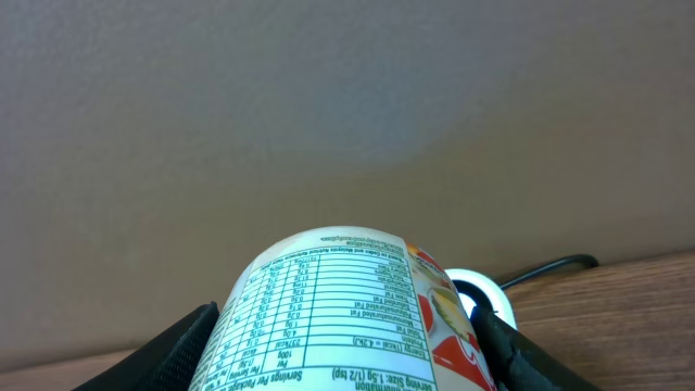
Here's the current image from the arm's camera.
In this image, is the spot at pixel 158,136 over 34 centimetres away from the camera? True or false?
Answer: false
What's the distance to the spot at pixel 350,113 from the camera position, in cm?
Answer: 19.7 centimetres
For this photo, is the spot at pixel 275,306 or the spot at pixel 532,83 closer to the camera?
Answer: the spot at pixel 275,306
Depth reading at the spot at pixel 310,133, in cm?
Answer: 20.5 centimetres
